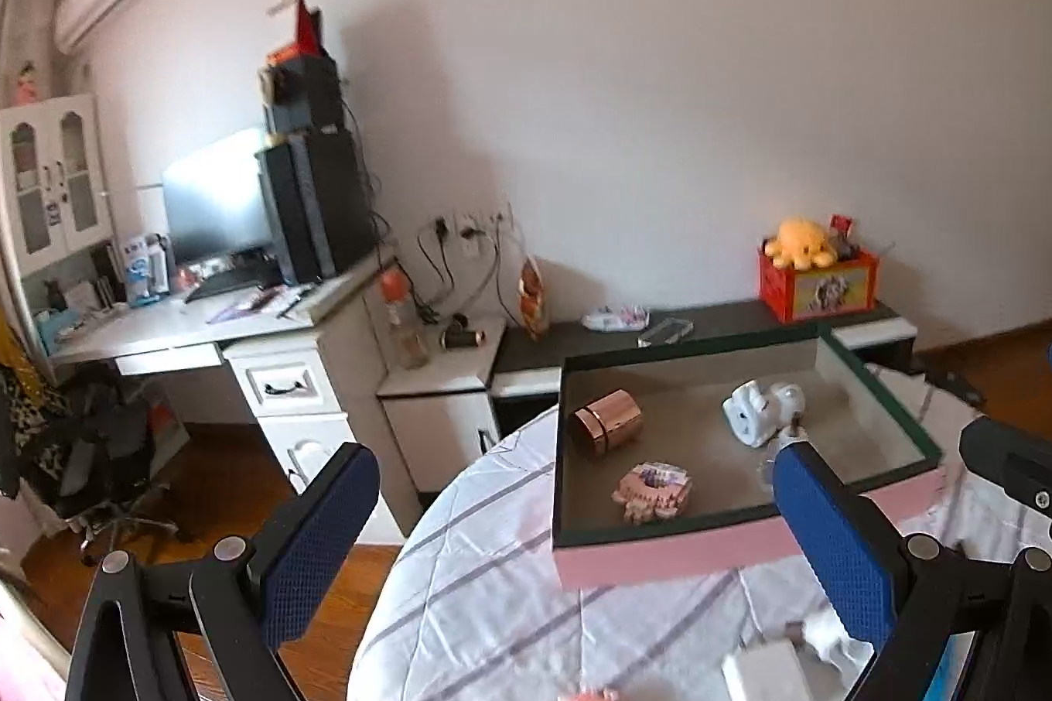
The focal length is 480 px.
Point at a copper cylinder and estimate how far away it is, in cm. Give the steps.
Position in the image: (606, 422)
Opposite edges: (575, 441), (637, 403)
Span in pixels = sqrt((637 - 575)^2 + (441 - 403)^2) = 73 px
Actual span ≈ 6.1 cm
Depth = focal length * actual span / span in pixels = 480 * 6.1 / 73 = 40.1 cm
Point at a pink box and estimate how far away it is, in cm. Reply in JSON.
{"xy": [731, 524], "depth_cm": 25.6}
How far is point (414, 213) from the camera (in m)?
1.33
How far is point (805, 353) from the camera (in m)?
0.46
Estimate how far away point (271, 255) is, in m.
1.28
